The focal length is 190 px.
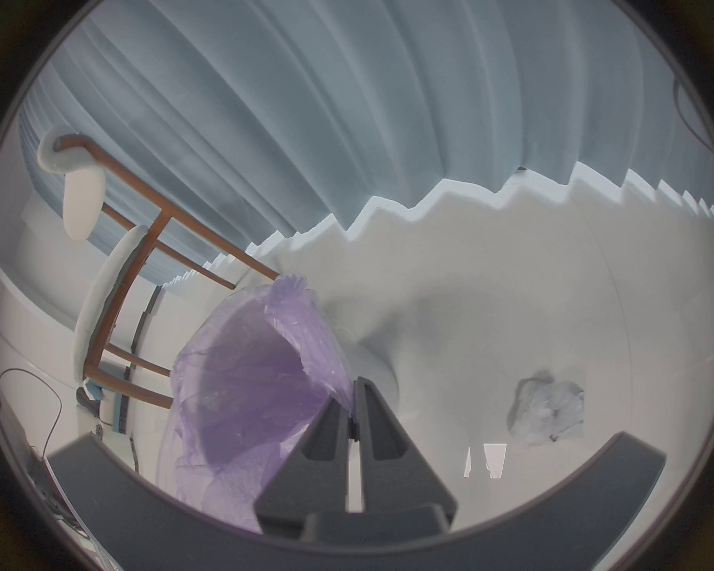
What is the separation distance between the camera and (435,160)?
16.02 inches

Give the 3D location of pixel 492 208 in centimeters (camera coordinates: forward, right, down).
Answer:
(38.3, 32.5, -18.5)

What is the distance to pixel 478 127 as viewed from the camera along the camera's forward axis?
0.265 metres

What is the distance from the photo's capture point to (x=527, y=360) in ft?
0.762

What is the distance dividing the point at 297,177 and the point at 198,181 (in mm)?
359

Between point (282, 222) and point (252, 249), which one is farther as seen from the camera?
point (252, 249)

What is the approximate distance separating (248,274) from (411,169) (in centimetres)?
72.9

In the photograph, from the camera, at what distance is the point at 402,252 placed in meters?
0.449

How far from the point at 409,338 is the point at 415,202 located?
1.102ft

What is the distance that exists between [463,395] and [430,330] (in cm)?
12.8

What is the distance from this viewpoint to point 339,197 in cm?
47.6

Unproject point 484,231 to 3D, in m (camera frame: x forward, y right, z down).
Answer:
(0.370, 0.284, -0.121)

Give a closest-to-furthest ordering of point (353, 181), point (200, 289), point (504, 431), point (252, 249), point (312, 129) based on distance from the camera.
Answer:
point (504, 431) < point (312, 129) < point (353, 181) < point (252, 249) < point (200, 289)

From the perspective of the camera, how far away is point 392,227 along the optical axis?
502 millimetres

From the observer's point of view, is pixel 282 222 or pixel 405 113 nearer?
pixel 405 113

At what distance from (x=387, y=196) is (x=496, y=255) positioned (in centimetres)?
32.4

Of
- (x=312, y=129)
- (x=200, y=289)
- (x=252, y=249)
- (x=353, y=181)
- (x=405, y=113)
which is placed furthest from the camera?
(x=200, y=289)

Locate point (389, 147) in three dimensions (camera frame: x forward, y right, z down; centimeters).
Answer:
(33.5, 6.8, -28.2)

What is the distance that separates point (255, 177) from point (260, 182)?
21mm

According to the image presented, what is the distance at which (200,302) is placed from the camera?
931 millimetres

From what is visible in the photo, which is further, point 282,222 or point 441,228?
point 282,222

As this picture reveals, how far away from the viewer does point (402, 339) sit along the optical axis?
0.354 m

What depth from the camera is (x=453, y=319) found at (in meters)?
0.324
